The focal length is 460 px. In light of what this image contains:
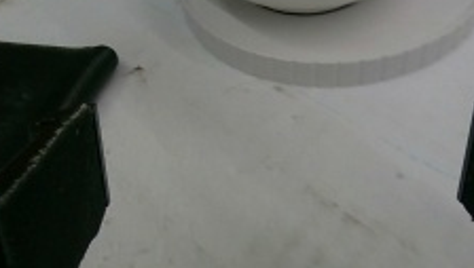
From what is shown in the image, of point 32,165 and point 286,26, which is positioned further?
point 286,26

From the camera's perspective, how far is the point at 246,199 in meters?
0.181

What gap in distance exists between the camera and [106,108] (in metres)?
0.223

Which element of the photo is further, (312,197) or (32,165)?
(312,197)

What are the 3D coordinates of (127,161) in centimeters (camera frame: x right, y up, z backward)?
(-4.7, -1.2, -20.1)

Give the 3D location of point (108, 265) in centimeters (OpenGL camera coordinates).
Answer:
(-4.8, -4.9, -17.2)

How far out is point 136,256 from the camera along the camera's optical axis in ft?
0.565

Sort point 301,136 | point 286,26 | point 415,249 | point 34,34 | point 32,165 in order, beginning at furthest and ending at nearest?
1. point 34,34
2. point 286,26
3. point 301,136
4. point 415,249
5. point 32,165

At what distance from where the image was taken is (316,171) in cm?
18.4

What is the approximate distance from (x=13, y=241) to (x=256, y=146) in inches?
5.24

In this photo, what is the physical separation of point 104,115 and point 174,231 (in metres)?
0.075

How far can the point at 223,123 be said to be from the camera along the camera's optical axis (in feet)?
0.680

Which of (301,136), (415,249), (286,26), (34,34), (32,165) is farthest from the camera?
(34,34)

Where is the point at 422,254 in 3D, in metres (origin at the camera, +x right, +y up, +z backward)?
(0.065, -0.042, -0.157)

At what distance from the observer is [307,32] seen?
0.715 feet

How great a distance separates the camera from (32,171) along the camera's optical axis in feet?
0.256

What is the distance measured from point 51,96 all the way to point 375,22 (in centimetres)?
15.4

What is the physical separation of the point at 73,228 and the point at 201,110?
129mm

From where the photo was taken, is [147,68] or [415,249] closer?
[415,249]

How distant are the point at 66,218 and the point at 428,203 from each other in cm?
13.2

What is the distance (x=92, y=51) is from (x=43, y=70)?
0.025 m

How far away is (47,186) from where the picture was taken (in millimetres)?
82

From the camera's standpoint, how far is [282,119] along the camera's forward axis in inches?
8.04
